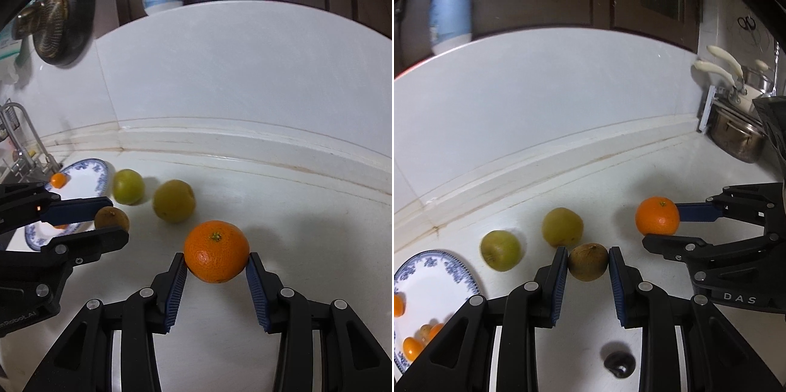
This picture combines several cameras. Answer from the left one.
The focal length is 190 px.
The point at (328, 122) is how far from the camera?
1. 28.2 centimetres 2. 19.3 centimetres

2

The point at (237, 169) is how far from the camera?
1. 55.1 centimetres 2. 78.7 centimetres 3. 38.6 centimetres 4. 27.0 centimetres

4

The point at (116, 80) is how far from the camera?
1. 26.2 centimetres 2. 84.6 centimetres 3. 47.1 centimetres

1

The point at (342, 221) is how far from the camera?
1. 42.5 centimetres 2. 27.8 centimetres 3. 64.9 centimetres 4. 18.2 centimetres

4

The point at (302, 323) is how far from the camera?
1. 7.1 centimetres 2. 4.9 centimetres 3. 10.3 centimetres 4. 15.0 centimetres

2

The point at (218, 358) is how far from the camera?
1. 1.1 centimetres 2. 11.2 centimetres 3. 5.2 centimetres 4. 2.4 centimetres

2

